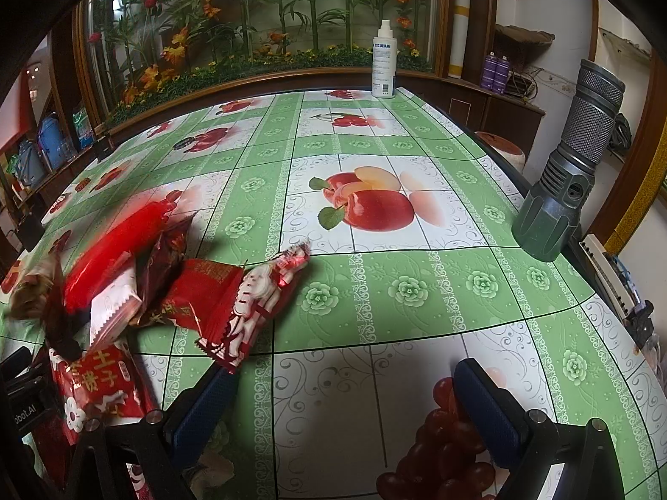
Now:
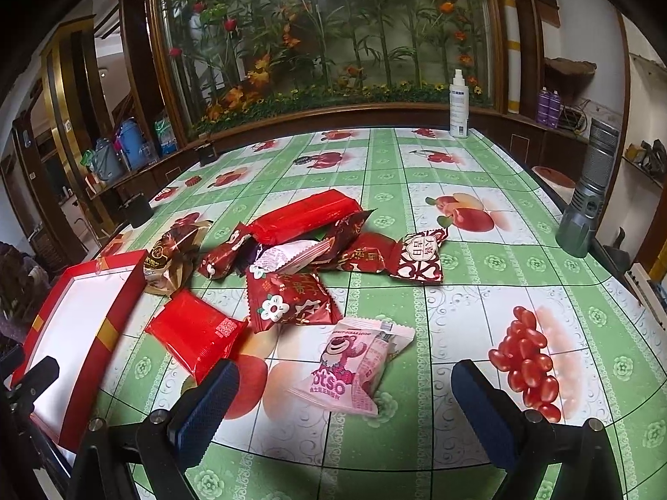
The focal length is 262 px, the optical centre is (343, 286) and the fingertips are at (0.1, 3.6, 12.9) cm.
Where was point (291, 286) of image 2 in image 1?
[81, 382]
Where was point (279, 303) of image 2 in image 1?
[75, 409]
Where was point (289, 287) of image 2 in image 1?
[80, 384]
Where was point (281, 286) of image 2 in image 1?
[73, 383]
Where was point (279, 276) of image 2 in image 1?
[70, 368]
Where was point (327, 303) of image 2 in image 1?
[133, 392]
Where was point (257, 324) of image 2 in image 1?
[67, 431]
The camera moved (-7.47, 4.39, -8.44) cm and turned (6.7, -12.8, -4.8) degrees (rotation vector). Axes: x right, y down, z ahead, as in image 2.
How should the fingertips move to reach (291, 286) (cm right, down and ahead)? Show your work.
In image 1: (81, 382)
Lens distortion: too large to triangulate
Depth ≈ 17.6 cm
Right of the camera = (x − centre x) × depth ÷ focal length = (291 − 343) × 17.6 ÷ 262 = -3.5 cm
Down from the camera = (y − centre y) × depth ÷ focal length = (286 − 286) × 17.6 ÷ 262 = 0.0 cm
Offset = (right, down, depth) − fingertips = (-3.5, 0.0, 17.6) − (0.1, 3.6, 12.9) = (-3.6, -3.6, 4.7) cm
Would closing now pinch that exact spot? no
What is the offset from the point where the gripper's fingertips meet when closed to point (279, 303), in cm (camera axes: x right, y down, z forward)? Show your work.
In image 1: (75, 409)
Lens distortion: too large to triangulate
Depth ≈ 16.7 cm
Right of the camera = (x − centre x) × depth ÷ focal length = (279 − 343) × 16.7 ÷ 262 = -4.1 cm
Down from the camera = (y − centre y) × depth ÷ focal length = (303 − 286) × 16.7 ÷ 262 = 1.1 cm
Offset = (right, down, depth) − fingertips = (-4.1, 1.1, 16.7) − (0.1, 3.6, 12.9) = (-4.2, -2.5, 3.8) cm
Would closing now pinch that exact spot? no
